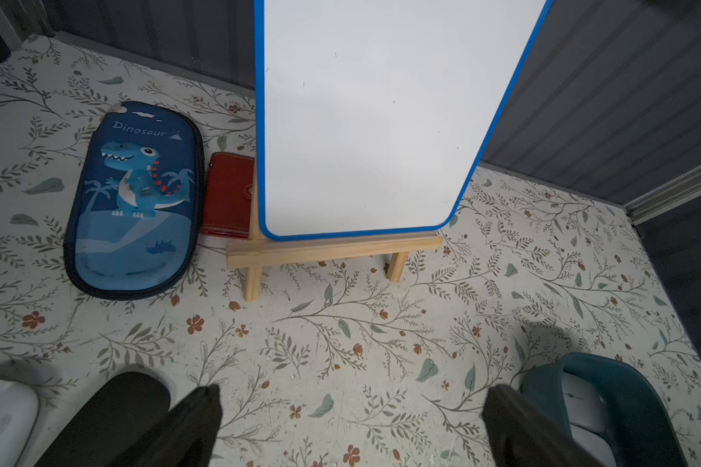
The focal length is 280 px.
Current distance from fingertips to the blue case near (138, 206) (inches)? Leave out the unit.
11.5
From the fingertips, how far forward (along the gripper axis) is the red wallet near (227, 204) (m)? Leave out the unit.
0.250
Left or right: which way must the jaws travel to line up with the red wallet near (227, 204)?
left
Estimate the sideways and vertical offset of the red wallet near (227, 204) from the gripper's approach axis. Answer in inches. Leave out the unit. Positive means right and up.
-5.6, -1.1
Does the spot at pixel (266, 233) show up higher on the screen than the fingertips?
yes
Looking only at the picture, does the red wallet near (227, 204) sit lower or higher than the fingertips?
higher
